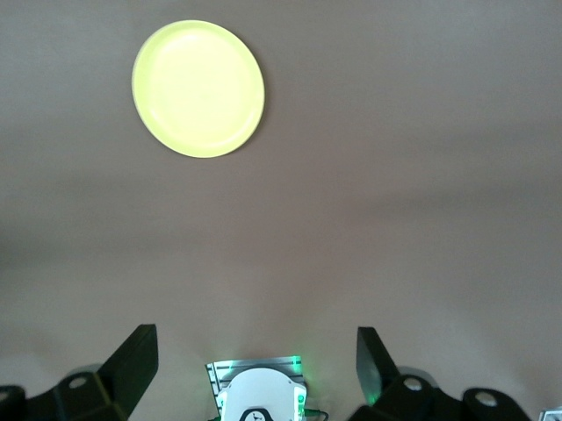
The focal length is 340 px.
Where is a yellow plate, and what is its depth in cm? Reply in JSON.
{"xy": [198, 81], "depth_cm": 48.8}
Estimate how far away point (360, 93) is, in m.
0.496
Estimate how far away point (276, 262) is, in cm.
60.5
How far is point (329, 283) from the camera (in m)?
0.622
